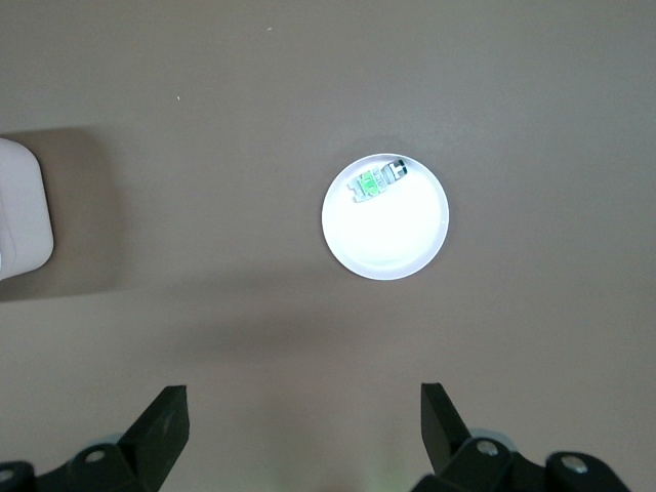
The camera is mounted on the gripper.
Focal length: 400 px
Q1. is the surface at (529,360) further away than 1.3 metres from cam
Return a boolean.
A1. False

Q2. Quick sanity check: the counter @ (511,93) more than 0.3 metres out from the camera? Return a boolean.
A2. True

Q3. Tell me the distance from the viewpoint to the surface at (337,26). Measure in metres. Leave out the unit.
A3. 0.563

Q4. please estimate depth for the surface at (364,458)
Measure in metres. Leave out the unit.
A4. 0.644

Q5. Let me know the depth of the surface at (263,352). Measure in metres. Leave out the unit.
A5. 0.628

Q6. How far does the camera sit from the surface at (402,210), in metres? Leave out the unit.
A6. 0.590

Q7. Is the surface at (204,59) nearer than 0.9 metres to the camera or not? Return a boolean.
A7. True

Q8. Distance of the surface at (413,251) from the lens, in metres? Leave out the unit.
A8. 0.595

